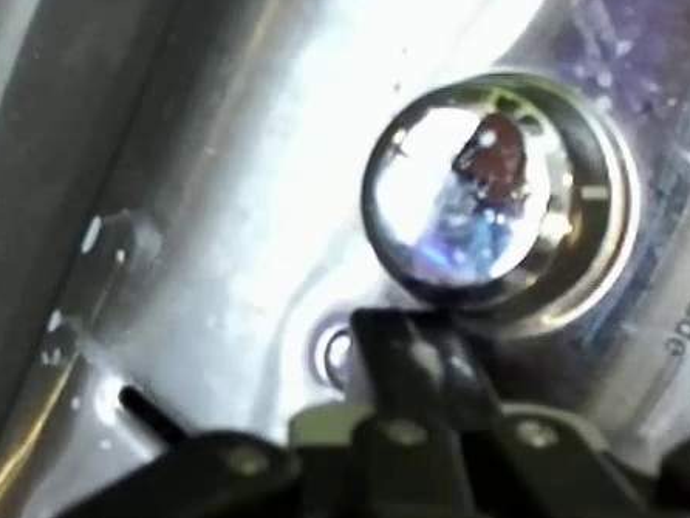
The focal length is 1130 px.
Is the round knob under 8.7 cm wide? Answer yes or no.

yes

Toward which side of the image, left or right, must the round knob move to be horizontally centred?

left

